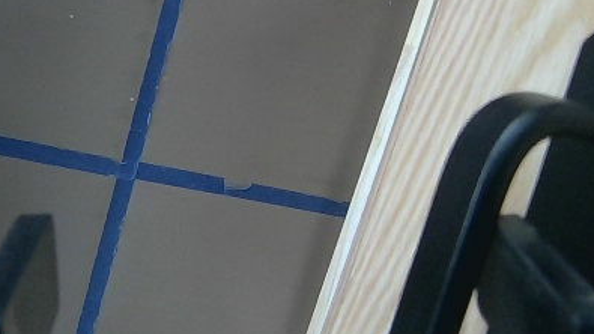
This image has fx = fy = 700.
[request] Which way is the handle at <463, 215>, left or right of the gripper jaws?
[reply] Right.
